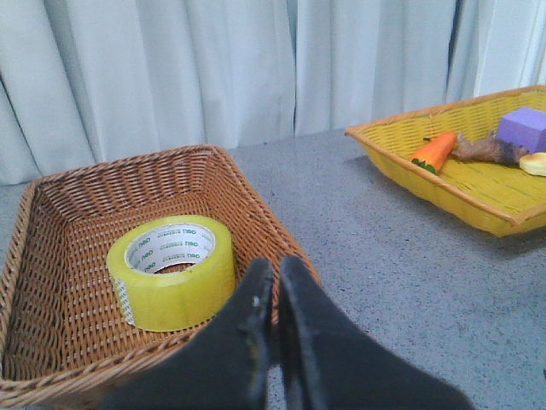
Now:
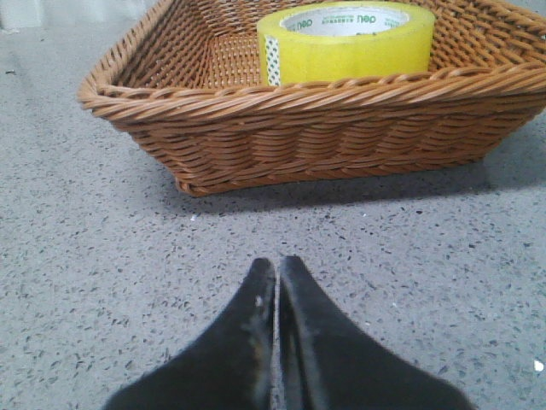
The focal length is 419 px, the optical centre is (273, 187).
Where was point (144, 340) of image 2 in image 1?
out of view
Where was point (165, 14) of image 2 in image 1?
[25, 243]
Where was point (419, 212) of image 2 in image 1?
hidden
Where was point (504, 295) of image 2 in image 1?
out of view
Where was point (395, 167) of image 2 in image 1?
hidden
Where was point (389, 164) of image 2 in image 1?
hidden
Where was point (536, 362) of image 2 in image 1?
out of view
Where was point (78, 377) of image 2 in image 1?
out of view
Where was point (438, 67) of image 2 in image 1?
[245, 253]
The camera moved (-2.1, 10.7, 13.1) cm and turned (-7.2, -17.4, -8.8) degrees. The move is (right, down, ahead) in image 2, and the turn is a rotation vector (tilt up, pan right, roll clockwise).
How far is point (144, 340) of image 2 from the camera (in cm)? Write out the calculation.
Same point in image 1: out of view, so can't triangulate
Depth by eye ≈ 16.1 cm
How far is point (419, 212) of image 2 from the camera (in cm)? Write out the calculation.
Same point in image 1: hidden, so can't triangulate
Depth by eye ≈ 21.1 cm
